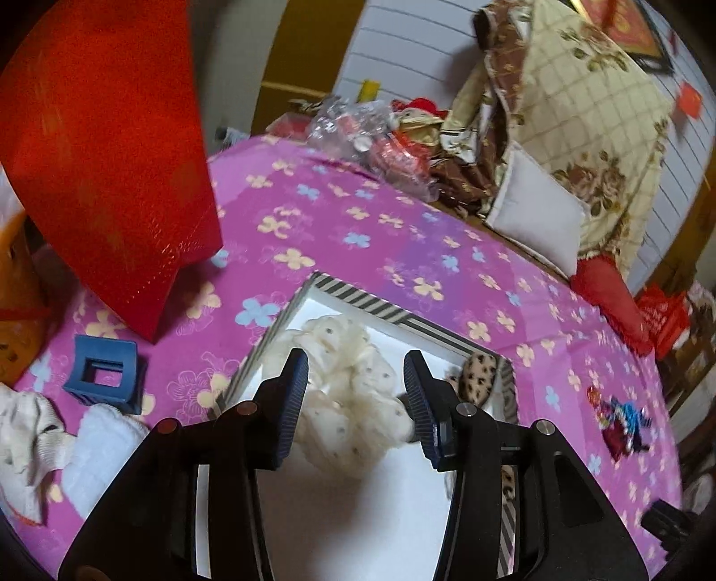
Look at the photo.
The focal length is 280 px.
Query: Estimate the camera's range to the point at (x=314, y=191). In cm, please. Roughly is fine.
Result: approximately 44 cm
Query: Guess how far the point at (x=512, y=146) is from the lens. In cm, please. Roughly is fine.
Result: approximately 78 cm
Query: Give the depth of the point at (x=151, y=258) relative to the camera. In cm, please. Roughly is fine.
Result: approximately 14 cm
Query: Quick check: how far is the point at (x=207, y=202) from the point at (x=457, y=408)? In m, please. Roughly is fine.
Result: approximately 0.20 m
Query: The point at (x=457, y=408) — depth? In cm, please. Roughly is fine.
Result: approximately 8 cm
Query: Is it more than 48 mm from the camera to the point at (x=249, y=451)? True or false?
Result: true
